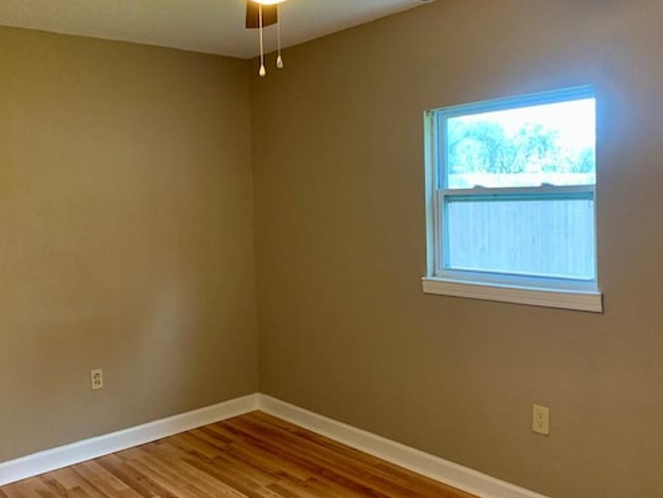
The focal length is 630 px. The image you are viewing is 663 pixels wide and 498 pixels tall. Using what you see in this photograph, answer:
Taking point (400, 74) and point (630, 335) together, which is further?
point (400, 74)

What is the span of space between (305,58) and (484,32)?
124 cm

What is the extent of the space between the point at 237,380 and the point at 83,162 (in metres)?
1.76

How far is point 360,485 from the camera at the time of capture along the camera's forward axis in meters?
3.19

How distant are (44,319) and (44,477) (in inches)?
33.1

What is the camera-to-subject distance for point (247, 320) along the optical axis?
169 inches

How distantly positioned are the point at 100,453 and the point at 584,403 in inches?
103

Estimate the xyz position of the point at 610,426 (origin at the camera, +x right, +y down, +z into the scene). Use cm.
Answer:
(113, 72, 263)

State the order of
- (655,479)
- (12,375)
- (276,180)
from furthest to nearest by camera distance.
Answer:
(276,180) → (12,375) → (655,479)

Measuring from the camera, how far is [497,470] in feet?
9.88

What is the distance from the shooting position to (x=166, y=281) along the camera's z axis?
3.86m

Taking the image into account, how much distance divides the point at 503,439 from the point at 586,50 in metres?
1.75

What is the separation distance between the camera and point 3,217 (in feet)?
10.4

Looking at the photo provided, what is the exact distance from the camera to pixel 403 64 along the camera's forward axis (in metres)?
3.25

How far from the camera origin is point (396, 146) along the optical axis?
3.32 m

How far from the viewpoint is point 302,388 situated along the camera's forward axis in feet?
13.2

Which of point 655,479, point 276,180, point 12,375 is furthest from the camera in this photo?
point 276,180

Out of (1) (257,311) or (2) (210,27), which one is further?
(1) (257,311)

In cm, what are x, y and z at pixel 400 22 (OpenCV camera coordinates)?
(36, -118, 324)

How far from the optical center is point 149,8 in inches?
116

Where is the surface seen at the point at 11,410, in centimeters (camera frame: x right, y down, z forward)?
(-170, 86, 326)

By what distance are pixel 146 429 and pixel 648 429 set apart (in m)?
2.70

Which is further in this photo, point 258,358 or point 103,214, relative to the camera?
point 258,358
